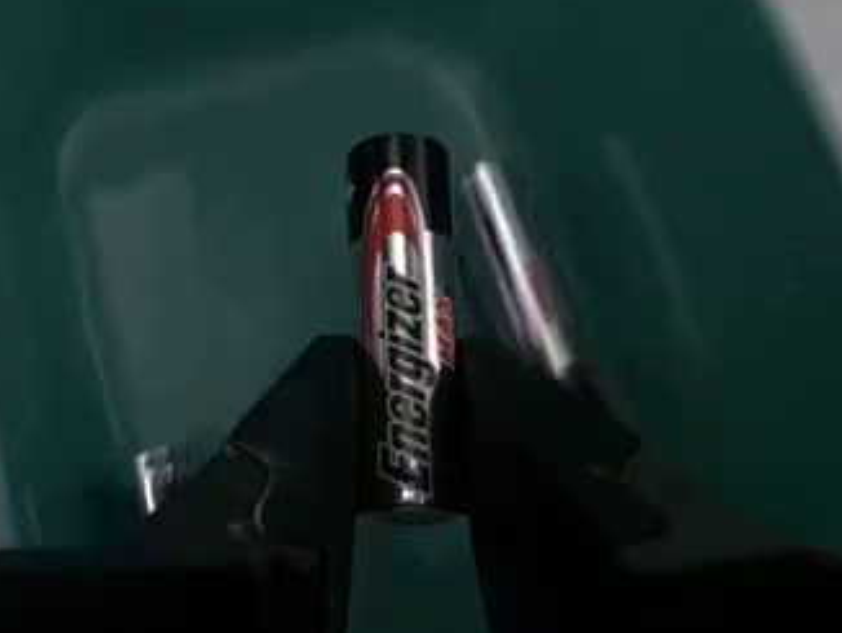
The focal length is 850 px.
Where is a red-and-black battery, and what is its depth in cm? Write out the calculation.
Pixel: (409, 414)
Endpoints: (402, 135), (413, 514)
Apparent span = √((413 - 402)² + (514 - 135)²) = 379 px
True span ≈ 4.7 cm
Distance from the camera = focal length · true span / apparent span = 850 · 4.7 / 379 = 10.5 cm
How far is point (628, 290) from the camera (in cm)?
13.1
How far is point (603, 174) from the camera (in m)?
0.131
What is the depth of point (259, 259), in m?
0.143
